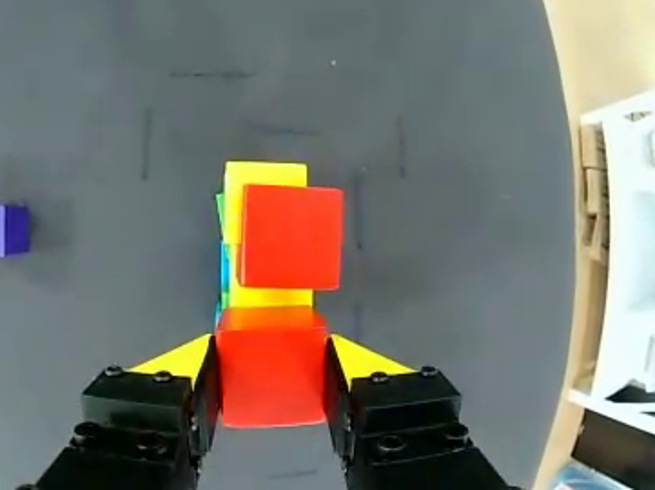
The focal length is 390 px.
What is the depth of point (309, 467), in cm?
21.9
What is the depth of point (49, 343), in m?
0.201
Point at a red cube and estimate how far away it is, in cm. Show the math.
Pixel: (293, 224)
Edge pixels: (241, 235), (342, 239)
Size in pixels = sqrt((342 - 241)**2 + (239 - 235)**2) = 101 px
Physical size ~ 3.0 cm
Distance = focal length * physical size / size in pixels = 390 * 3.0 / 101 = 11.6 cm
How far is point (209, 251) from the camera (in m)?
0.222
